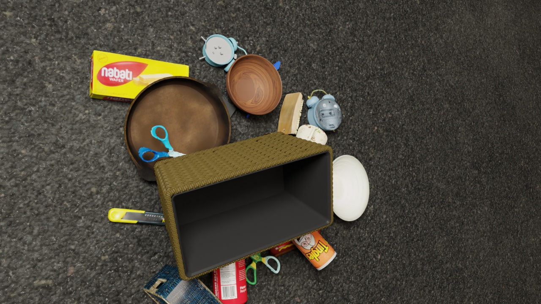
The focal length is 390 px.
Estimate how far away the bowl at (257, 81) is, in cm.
95.1
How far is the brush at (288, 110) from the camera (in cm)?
101.6
